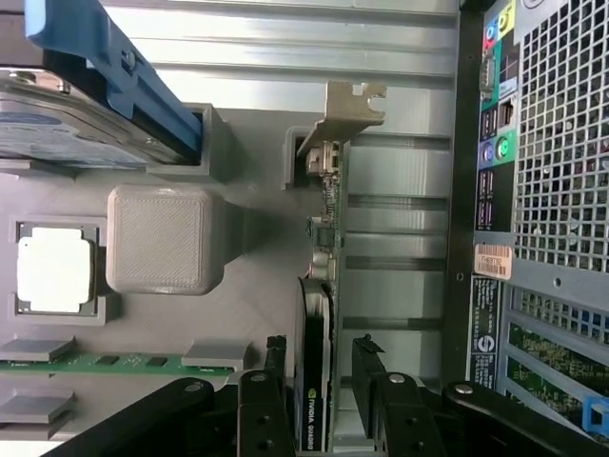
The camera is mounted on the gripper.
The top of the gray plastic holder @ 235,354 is 25 mm above the work surface.
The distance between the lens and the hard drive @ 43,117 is 117 mm.
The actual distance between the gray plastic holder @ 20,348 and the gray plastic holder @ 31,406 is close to 37 mm.
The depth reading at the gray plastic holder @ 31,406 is 222 mm.
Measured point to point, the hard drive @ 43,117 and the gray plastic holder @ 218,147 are 99 mm apart.
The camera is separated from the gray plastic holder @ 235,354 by 224 mm.
